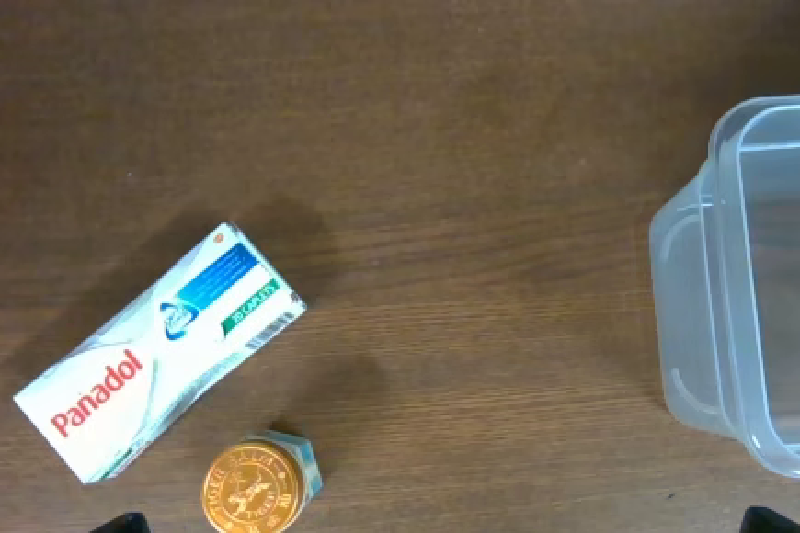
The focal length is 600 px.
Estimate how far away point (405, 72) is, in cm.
30.8
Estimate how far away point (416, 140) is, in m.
0.305
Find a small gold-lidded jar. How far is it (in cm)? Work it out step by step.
Location: (262, 484)
Opposite edges: (227, 451), (295, 518)
Apparent size = √((295 - 227)² + (518 - 451)²) = 95 px
True size ≈ 3.8 cm
Depth = focal length · true size / apparent size = 600 · 3.8 / 95 = 24.0 cm
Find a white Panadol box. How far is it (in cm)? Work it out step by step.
Location: (107, 397)
Opposite edges: (52, 446), (270, 265)
Apparent size = √((270 - 52)² + (446 - 265)²) = 283 px
True size ≈ 12.1 cm
Depth = focal length · true size / apparent size = 600 · 12.1 / 283 = 25.7 cm
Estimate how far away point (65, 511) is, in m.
0.280
